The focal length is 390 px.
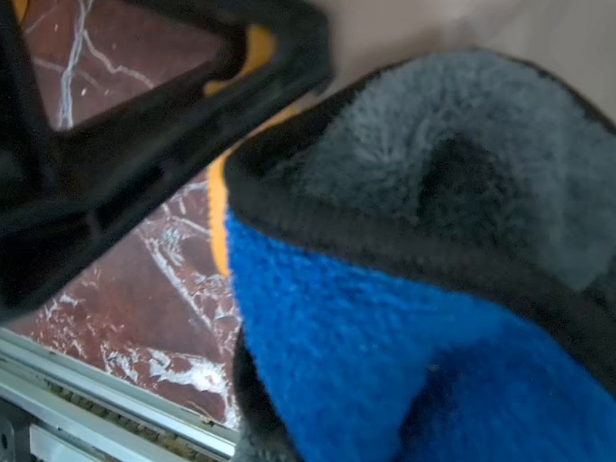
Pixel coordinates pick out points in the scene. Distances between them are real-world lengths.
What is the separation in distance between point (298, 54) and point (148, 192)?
0.044 m

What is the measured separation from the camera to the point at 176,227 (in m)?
0.208

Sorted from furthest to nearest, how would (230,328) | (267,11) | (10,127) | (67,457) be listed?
(67,457)
(230,328)
(267,11)
(10,127)

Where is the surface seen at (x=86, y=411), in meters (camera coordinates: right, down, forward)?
(-0.140, 0.107, 0.277)

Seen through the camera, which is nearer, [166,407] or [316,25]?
[316,25]

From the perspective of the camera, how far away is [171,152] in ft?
0.249

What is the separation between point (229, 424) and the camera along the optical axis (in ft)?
0.713

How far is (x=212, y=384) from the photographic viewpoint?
0.217 meters

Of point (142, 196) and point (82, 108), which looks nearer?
point (142, 196)

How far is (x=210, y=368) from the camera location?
0.706 feet

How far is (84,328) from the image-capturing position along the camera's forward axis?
0.845 feet

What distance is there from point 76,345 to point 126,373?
0.041m

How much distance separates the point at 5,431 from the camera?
0.298 meters

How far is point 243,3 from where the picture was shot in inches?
3.11

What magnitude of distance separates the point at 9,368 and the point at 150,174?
0.324 metres

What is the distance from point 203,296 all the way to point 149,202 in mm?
140

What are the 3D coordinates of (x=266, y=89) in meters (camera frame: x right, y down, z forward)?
(-0.009, -0.030, 0.088)

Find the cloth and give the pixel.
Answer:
[440, 258]
